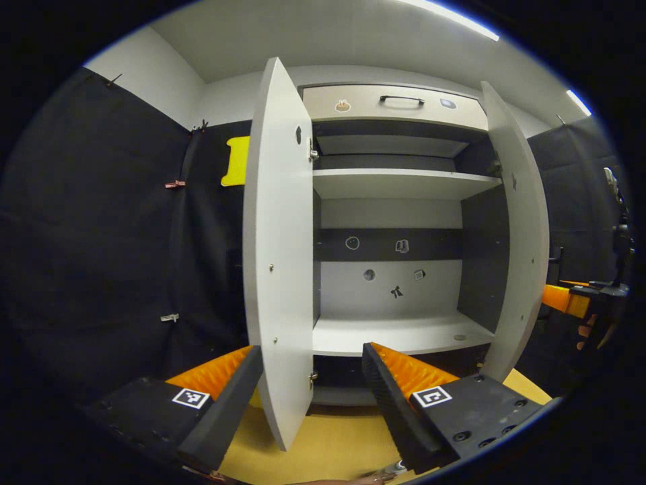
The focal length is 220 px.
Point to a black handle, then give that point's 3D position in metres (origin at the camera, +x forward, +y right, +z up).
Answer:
(401,100), at (0.419, 0.211, 0.421)

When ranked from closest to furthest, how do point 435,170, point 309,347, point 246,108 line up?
point 309,347, point 435,170, point 246,108

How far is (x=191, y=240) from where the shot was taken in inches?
36.11

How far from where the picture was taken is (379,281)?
2.272 ft

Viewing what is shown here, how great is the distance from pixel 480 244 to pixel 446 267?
0.17m

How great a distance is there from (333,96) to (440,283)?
73.8cm

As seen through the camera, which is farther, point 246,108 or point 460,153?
point 246,108

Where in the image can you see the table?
(326,444)

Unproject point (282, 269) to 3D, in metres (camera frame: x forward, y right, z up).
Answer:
(0.255, -0.048, -0.037)

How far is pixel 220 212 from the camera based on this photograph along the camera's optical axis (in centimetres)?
93.9

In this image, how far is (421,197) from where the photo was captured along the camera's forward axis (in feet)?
2.15

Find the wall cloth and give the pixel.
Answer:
(96, 222)

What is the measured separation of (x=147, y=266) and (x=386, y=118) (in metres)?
1.05

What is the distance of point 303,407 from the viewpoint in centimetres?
33.3

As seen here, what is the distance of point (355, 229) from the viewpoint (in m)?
0.71

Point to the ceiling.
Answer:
[340,33]

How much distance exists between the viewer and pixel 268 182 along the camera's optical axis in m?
0.22

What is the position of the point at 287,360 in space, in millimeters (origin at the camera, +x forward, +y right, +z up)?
(249, -46, -180)

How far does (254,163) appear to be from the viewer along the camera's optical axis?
194 millimetres

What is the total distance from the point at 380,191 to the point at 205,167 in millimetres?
907

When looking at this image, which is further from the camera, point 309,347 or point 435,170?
point 435,170
